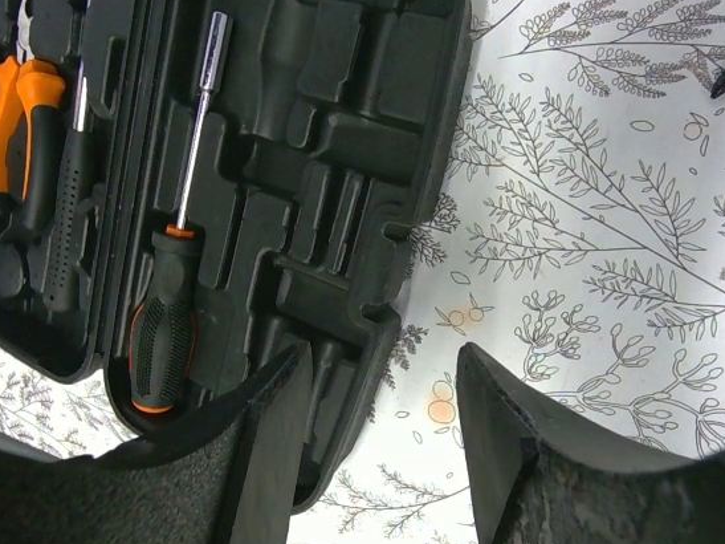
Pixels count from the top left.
Which is closer to the camera if you compare the screwdriver at (167, 332) and the point at (472, 374)? Reply in plain English.
Out of the screwdriver at (167, 332) and the point at (472, 374), closest to the camera is the point at (472, 374).
Tell me the distance from the viewpoint to the point at (179, 311). Reply in plain English.
Looking through the camera, the point at (179, 311) is about 258 millimeters away.
ok so the point at (154, 105) and the point at (88, 191), which one is further away from the camera in this shot
Reply in plain English.
Comparing the point at (154, 105) with the point at (88, 191), the object at greater depth is the point at (88, 191).
Give an estimate of the distance between the point at (636, 146) and the screwdriver at (167, 332). Reply in plain English.
Taking depth into account, the point at (636, 146) and the screwdriver at (167, 332) are 221 millimeters apart.
What's the depth to the point at (225, 129)? Reply in plain English.
Looking through the camera, the point at (225, 129) is about 239 millimeters away.
